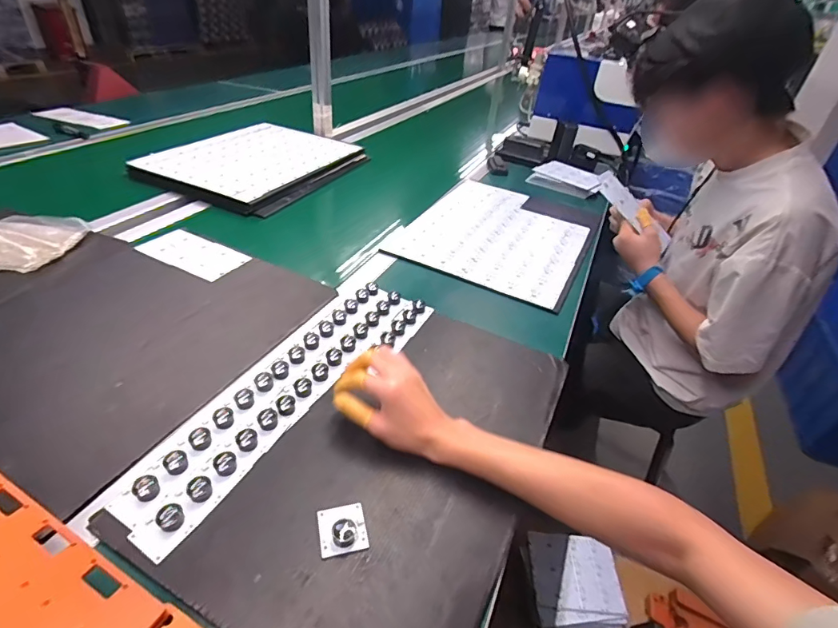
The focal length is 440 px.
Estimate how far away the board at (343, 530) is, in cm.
43.2
